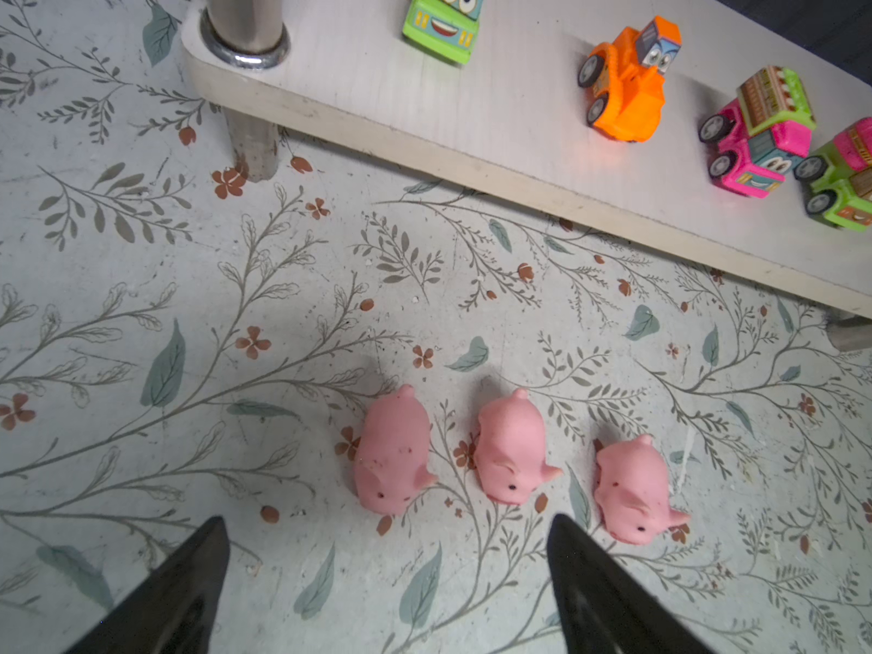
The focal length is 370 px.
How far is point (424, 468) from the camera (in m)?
0.152
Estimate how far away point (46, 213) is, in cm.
15.9
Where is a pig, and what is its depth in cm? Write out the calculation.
Position in the image: (512, 466)
Edge pixels: (475, 463), (545, 437)
Apparent size = √((545 - 475)² + (463 - 437)²) = 75 px
Real size ≈ 3.4 cm
Distance = focal length · real size / apparent size = 370 · 3.4 / 75 = 16.8 cm
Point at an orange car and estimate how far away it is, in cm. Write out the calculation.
Position in the image: (624, 66)
Edge pixels: (584, 62), (662, 84)
Apparent size = √((662 - 584)² + (84 - 62)²) = 81 px
Real size ≈ 3.7 cm
Distance = focal length · real size / apparent size = 370 · 3.7 / 81 = 16.9 cm
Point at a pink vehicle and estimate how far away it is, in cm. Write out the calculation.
Position in the image: (759, 130)
Edge pixels: (731, 102), (792, 166)
Apparent size = √((792 - 731)² + (166 - 102)²) = 88 px
Real size ≈ 4.3 cm
Distance = focal length · real size / apparent size = 370 · 4.3 / 88 = 18.1 cm
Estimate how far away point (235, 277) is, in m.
0.174
